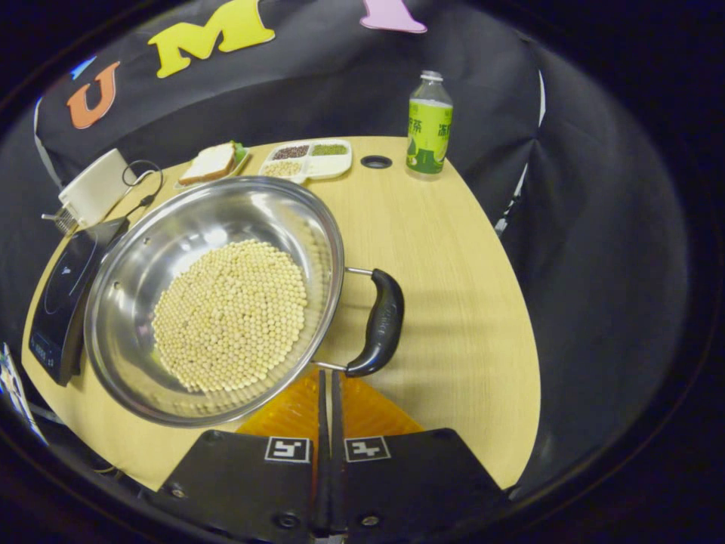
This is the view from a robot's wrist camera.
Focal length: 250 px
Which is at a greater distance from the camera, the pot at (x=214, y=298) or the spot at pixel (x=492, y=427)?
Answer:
The pot at (x=214, y=298)
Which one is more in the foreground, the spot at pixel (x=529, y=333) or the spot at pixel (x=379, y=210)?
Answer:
The spot at pixel (x=529, y=333)
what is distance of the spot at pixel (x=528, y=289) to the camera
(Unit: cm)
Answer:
Approximately 76.2 cm
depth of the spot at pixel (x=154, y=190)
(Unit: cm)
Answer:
Approximately 40.7 cm
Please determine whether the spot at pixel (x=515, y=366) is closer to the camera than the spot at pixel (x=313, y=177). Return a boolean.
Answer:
True
